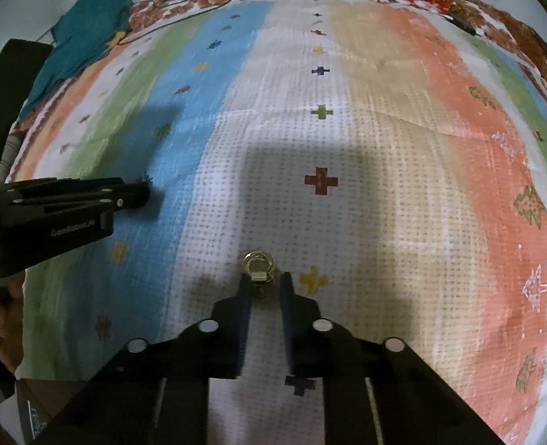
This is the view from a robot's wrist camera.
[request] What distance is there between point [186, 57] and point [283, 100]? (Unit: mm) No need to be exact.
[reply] 195 millimetres.
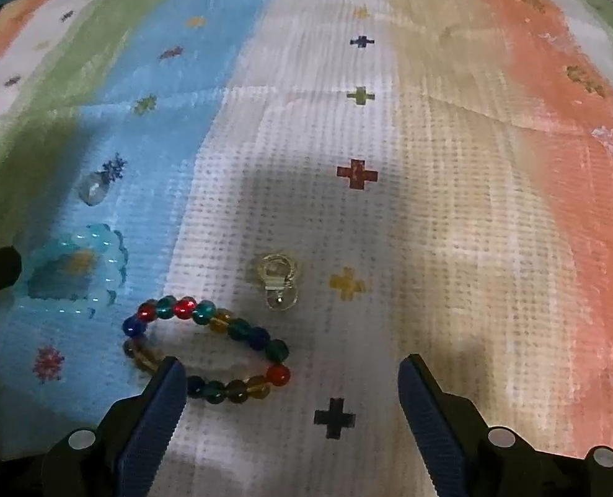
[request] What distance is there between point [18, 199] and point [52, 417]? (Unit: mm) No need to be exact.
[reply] 149 millimetres.
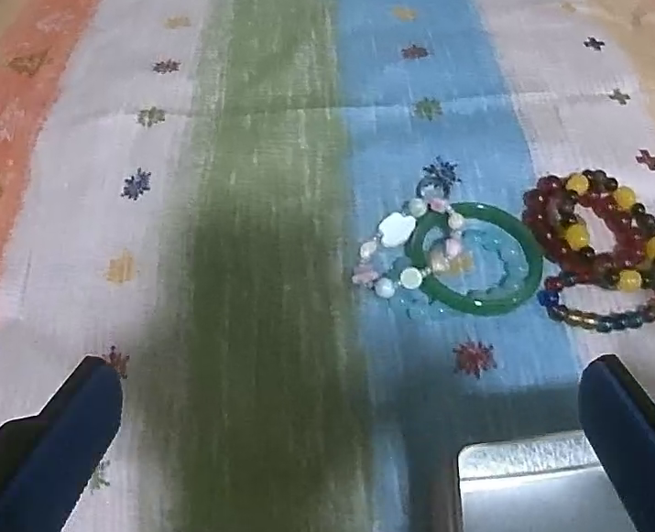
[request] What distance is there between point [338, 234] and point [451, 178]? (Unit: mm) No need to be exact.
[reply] 79 millimetres.
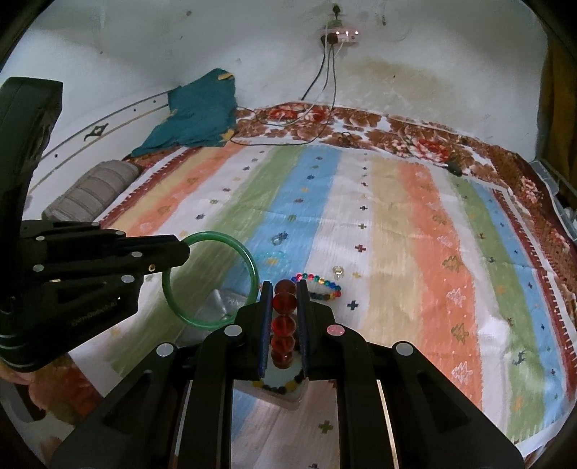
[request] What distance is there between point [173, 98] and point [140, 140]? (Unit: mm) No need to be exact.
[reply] 322 millimetres.
